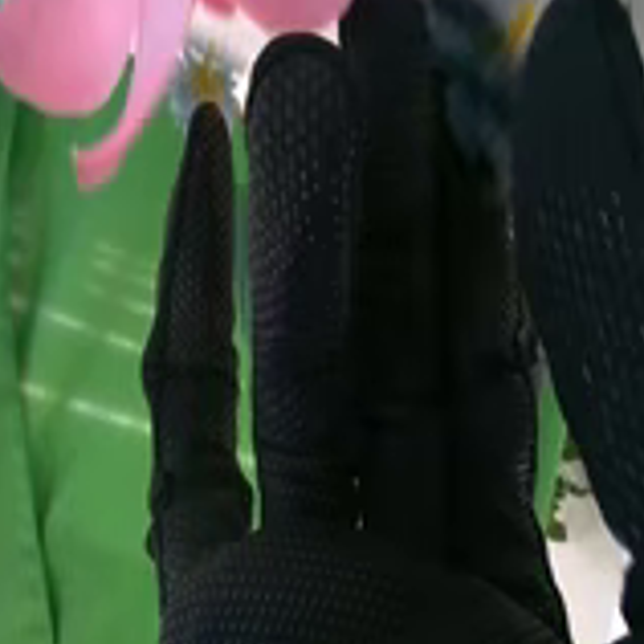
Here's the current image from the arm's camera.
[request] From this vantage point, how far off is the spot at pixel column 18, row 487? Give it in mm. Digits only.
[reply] 1277
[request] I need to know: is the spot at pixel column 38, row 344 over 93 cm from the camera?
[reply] yes
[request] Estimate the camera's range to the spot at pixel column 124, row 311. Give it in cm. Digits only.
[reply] 125.2
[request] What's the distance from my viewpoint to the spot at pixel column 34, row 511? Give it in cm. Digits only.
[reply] 129.9
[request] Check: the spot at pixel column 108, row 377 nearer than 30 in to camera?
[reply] no
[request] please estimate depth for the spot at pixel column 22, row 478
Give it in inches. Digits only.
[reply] 50.3
